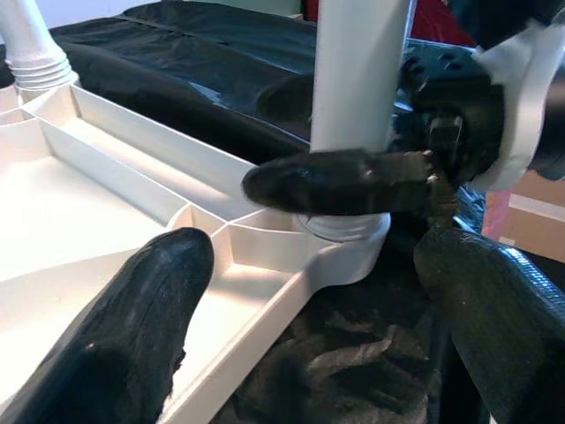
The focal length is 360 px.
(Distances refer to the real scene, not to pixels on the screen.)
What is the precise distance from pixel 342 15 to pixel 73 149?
23.4 centimetres

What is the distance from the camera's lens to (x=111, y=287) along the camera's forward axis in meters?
0.07

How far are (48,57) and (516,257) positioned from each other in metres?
0.39

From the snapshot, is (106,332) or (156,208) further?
(156,208)

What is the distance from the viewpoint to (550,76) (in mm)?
124

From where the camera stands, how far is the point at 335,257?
0.632 ft

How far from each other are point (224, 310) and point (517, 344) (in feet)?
0.47

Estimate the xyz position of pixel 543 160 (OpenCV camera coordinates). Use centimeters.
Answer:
(10.2, -2.1, 14.2)

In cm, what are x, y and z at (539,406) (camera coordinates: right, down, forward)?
(4.3, 3.3, 6.1)

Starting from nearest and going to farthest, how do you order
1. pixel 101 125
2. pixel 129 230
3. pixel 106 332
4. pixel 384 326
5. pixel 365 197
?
pixel 106 332, pixel 365 197, pixel 384 326, pixel 129 230, pixel 101 125

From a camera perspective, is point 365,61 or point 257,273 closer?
point 365,61

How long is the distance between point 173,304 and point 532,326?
0.221 ft

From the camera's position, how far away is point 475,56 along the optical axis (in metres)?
0.14

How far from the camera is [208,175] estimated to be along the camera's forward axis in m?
0.26

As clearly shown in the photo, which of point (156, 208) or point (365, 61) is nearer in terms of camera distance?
point (365, 61)

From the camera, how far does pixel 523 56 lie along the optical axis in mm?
125

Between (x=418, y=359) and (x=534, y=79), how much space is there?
130mm

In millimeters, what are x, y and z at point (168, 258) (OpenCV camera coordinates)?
(-25, 10, 77)

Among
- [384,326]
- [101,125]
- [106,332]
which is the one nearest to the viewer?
[106,332]

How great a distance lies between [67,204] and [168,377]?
0.23 m

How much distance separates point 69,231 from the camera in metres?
0.23

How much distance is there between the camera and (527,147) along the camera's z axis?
0.13m

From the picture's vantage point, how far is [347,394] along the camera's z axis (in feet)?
0.54
